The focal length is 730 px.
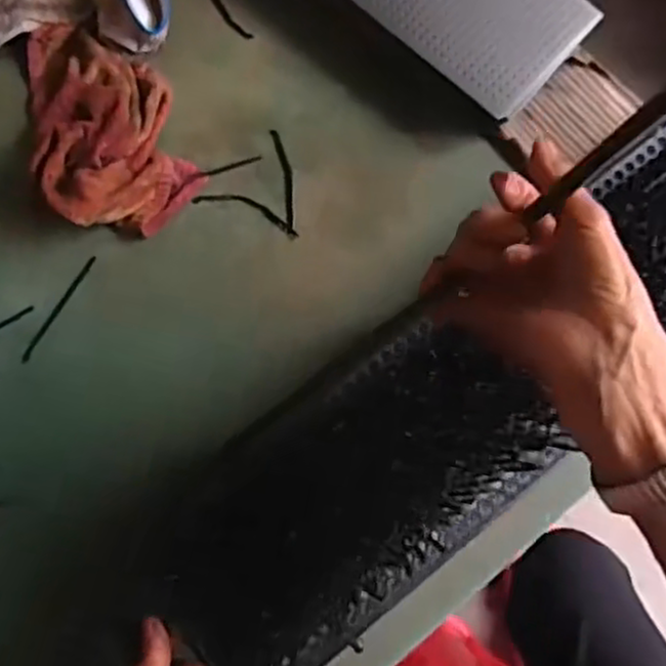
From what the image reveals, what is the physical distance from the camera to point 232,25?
2.277ft

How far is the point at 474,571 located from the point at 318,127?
0.407m

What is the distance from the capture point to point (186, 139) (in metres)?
0.666

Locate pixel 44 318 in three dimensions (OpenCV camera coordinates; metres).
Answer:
(-0.258, -0.015, 0.620)

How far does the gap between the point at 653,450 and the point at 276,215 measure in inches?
15.79

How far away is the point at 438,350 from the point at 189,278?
0.256 meters

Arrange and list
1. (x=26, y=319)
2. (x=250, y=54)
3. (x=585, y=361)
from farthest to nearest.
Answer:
1. (x=250, y=54)
2. (x=26, y=319)
3. (x=585, y=361)

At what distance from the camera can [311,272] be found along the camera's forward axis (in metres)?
0.651

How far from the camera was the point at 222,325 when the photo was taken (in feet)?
2.147

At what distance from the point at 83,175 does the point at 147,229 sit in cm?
7.5

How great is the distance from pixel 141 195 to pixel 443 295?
331 mm

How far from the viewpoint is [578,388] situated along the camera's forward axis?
348 millimetres

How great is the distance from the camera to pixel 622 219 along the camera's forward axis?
558mm

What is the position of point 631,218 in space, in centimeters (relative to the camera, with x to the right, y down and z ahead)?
(21.3, -8.7, 55.5)

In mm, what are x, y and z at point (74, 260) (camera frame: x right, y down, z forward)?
(-235, -67, 627)

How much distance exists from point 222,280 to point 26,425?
21.3cm

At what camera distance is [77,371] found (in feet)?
2.051

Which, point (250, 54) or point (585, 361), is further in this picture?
point (250, 54)

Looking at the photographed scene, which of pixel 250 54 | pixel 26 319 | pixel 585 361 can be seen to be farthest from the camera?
pixel 250 54

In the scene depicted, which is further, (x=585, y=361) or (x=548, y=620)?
(x=548, y=620)

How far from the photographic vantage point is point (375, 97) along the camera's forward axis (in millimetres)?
689

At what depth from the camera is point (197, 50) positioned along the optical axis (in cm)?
68.4
